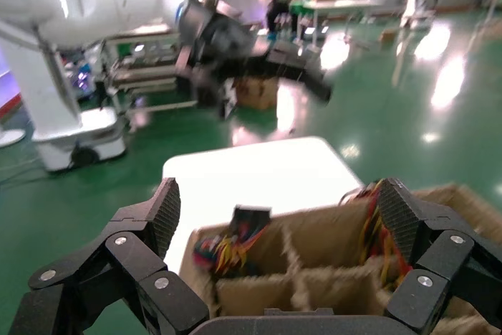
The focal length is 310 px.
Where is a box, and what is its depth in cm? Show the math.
Position in the image: (256, 89)
Endpoints: (236, 93), (276, 94)
Span in pixels = sqrt((276 - 236)^2 + (94 - 93)^2) = 40 px
Real span ≈ 42.8 cm
Depth = focal length * real span / span in pixels = 310 * 42.8 / 40 = 331.7 cm
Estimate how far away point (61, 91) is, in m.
2.21
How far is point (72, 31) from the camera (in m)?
0.50
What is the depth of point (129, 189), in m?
2.24
